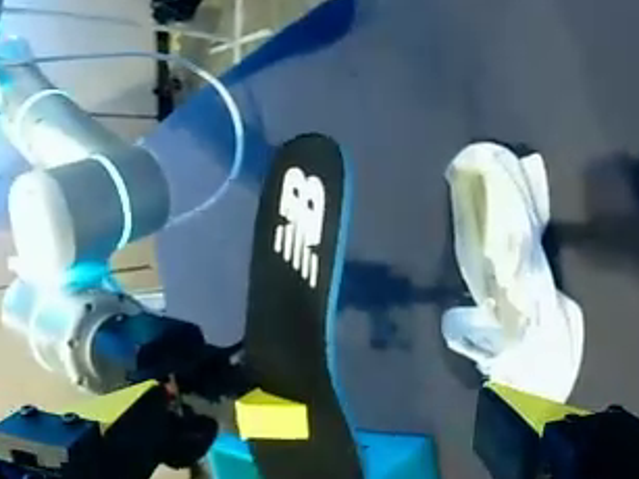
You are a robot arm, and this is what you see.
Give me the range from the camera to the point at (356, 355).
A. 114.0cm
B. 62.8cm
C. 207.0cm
B.
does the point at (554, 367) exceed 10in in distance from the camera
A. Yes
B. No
A.
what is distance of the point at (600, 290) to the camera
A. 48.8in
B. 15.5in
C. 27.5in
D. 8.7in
B.
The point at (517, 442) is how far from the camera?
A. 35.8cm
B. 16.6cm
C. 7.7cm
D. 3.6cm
C.
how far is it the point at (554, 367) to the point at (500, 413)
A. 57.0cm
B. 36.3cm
B.
